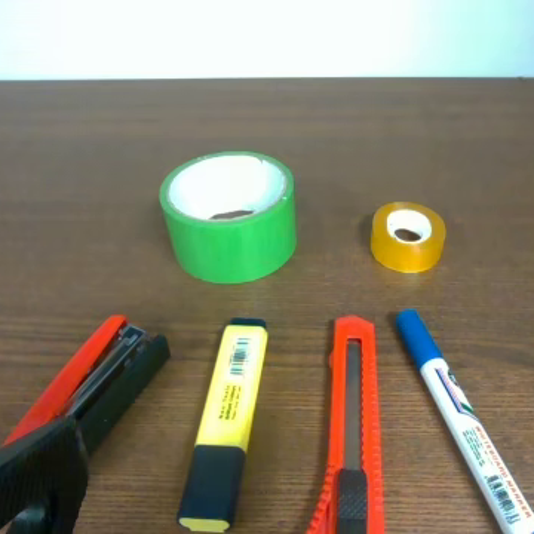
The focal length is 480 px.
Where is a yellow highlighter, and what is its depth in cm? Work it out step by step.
Location: (226, 423)
Edge pixels: (200, 419), (251, 431)
Apparent size = √((251 - 200)² + (431 - 419)²) = 52 px
Actual size ≈ 2.6 cm
Distance from the camera = focal length × actual size / apparent size = 480 × 2.6 / 52 = 24.0 cm
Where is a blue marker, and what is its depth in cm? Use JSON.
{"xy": [466, 423], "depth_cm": 23.6}
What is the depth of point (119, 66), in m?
0.57
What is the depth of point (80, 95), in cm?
55.1
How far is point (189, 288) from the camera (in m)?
0.32
